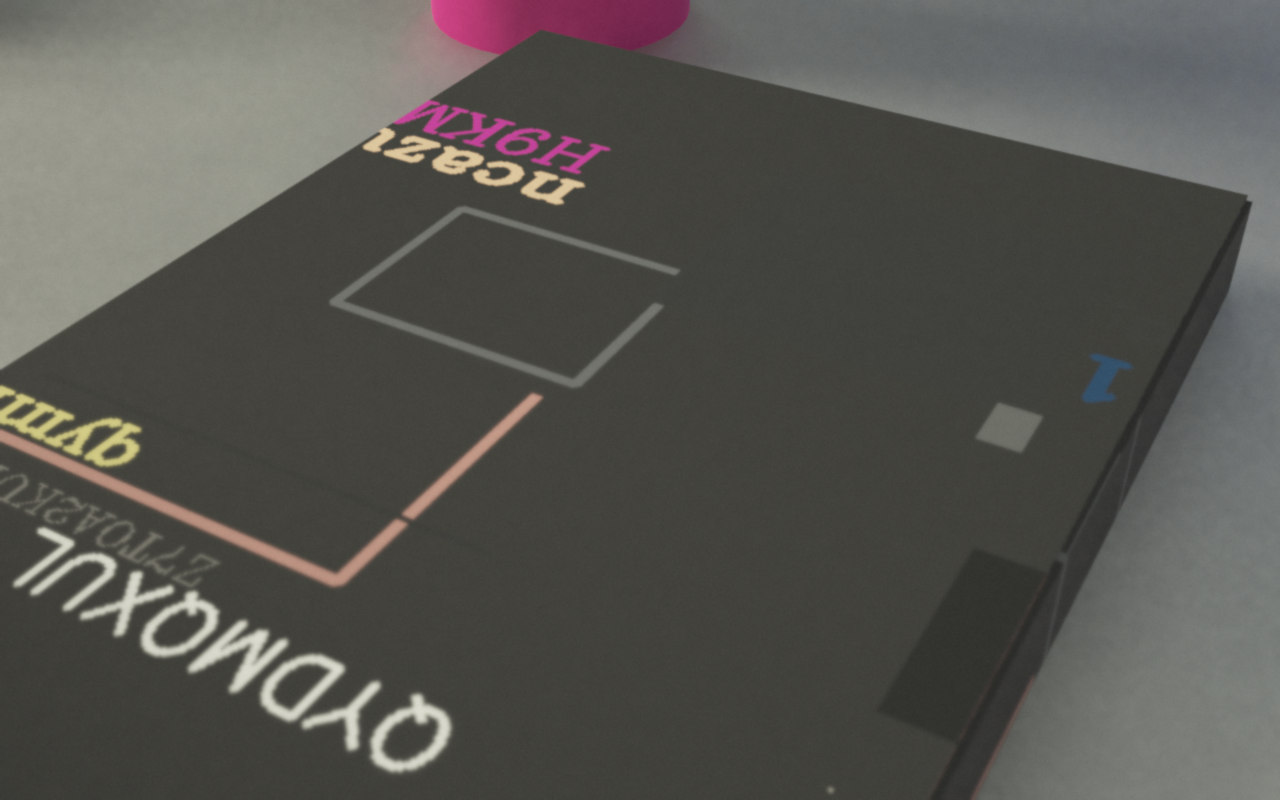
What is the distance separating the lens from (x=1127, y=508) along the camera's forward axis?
0.22m

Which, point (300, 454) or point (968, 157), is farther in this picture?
point (968, 157)

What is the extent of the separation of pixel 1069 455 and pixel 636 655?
6.7cm

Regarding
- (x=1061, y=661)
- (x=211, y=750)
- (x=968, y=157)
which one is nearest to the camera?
(x=211, y=750)

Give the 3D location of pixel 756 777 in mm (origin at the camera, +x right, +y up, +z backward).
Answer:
(12, -39, -157)

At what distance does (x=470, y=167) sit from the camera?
0.27 meters

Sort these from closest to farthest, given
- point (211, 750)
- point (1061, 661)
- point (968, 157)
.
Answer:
point (211, 750) < point (1061, 661) < point (968, 157)

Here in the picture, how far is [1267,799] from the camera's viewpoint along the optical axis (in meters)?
0.18

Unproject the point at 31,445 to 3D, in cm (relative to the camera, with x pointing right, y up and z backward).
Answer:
(-8.0, -0.6, -20.2)

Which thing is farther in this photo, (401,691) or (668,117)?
(668,117)

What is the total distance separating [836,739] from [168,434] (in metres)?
0.10

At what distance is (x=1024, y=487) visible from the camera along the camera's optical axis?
0.20 meters

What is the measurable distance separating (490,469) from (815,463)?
0.04 m

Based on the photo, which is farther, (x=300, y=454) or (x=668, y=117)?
(x=668, y=117)

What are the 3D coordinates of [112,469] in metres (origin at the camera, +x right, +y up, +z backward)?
(-0.068, -0.009, -0.198)

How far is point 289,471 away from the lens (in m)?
0.20

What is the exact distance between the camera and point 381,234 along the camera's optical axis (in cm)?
24.7

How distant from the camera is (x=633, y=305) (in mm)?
230

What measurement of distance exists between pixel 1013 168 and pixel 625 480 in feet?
0.35

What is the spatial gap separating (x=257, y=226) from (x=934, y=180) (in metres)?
0.11

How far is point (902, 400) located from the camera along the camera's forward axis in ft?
0.69

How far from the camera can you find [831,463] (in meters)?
0.20

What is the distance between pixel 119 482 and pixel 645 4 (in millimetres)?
194
